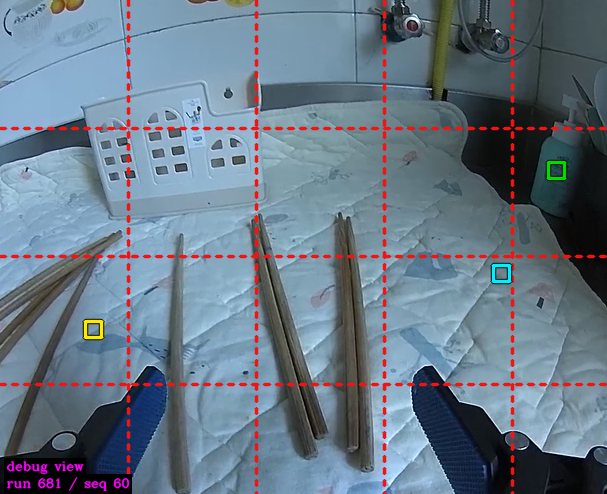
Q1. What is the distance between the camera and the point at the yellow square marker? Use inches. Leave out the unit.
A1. 8.7

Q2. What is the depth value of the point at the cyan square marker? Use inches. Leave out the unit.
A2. 10.2

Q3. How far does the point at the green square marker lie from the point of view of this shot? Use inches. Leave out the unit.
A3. 13.9

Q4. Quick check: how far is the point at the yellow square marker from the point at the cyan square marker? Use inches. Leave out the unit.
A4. 12.9

